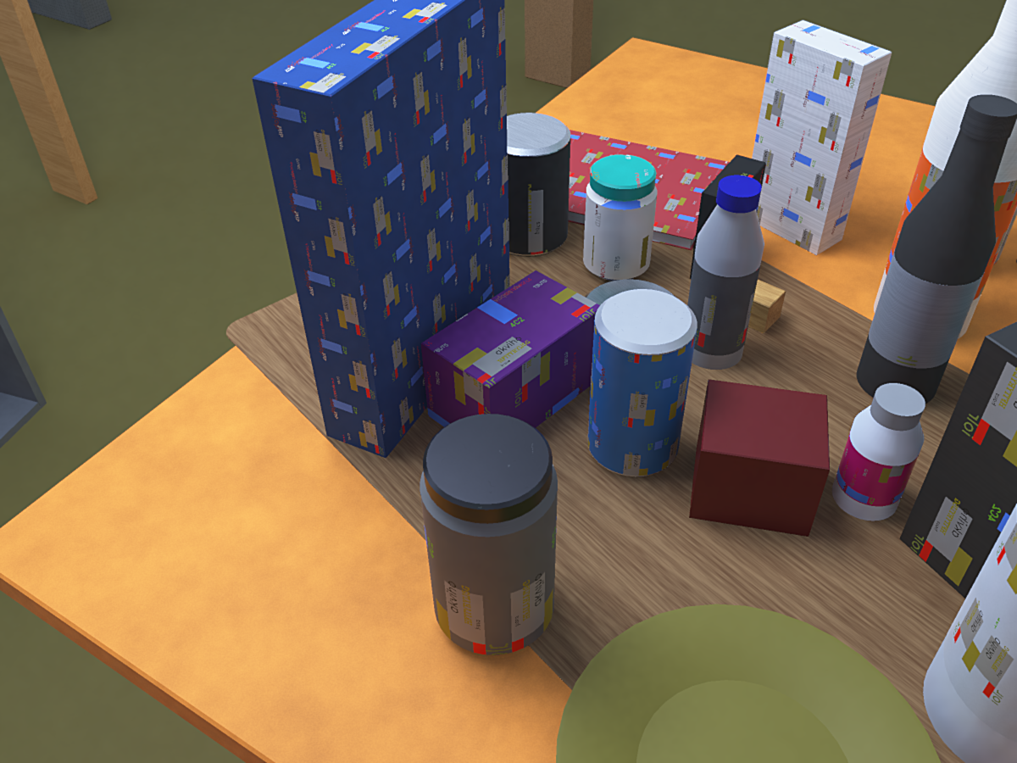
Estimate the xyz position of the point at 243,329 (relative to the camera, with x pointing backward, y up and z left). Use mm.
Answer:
(-799, 44, 225)

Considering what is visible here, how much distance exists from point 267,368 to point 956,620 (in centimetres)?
52.4

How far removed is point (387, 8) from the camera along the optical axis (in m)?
0.58

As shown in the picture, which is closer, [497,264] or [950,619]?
[950,619]

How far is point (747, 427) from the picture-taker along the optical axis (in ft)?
2.00

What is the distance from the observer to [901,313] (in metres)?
0.67

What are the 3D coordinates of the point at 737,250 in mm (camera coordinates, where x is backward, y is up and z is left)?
(-677, 94, -165)

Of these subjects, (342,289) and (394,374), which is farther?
(394,374)

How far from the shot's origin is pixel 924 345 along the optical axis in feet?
2.21

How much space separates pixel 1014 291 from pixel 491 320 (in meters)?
0.48

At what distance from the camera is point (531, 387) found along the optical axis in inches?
26.50

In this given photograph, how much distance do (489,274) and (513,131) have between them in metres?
0.15

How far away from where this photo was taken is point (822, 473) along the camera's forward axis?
1.920ft

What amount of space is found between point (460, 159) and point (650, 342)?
18.9cm

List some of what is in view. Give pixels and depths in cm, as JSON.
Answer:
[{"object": "can", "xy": [640, 381], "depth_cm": 60.3}, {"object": "box", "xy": [390, 196], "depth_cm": 58.1}]

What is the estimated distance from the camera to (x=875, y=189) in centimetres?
94.8

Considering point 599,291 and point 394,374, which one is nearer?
point 394,374

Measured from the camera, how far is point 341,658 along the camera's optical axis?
56.6 centimetres
